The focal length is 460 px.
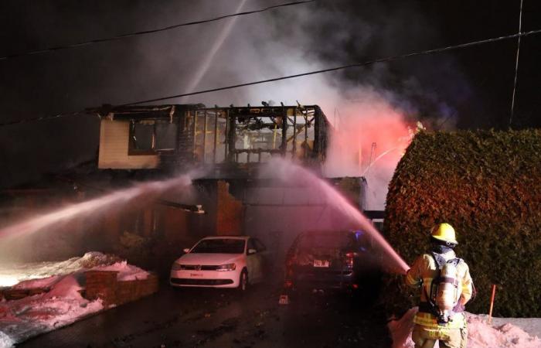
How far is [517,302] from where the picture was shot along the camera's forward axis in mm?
6961

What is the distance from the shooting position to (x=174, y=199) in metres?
20.7

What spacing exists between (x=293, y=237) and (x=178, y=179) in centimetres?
595

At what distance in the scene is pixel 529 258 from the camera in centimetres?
696

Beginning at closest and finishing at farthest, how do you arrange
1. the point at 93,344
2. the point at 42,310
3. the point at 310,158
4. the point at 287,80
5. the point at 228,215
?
the point at 93,344 < the point at 42,310 < the point at 228,215 < the point at 310,158 < the point at 287,80

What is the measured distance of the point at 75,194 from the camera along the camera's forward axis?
21.0 meters

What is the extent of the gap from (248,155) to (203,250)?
30.1ft

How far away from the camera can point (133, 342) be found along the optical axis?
704 centimetres

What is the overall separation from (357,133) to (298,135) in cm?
1011

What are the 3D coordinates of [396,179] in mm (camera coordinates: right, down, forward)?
(2180, 101, 7934)

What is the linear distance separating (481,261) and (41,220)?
66.9 ft

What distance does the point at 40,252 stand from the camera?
19359mm

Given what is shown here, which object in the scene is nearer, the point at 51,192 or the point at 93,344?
the point at 93,344

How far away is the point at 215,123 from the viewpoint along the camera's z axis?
21328mm

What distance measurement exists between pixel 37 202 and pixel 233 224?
35.0 ft

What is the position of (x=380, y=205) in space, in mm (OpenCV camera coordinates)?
(6669, 1895, 27672)

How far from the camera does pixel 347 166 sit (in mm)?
27203

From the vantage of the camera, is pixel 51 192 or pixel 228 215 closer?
pixel 228 215

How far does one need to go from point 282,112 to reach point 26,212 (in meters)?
13.0

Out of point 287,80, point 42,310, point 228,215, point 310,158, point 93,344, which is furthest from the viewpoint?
point 287,80

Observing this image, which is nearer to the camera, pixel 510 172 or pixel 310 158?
pixel 510 172

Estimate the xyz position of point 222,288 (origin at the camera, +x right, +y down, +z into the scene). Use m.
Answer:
(-1.16, 2.73, 10.95)

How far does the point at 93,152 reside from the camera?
30859mm
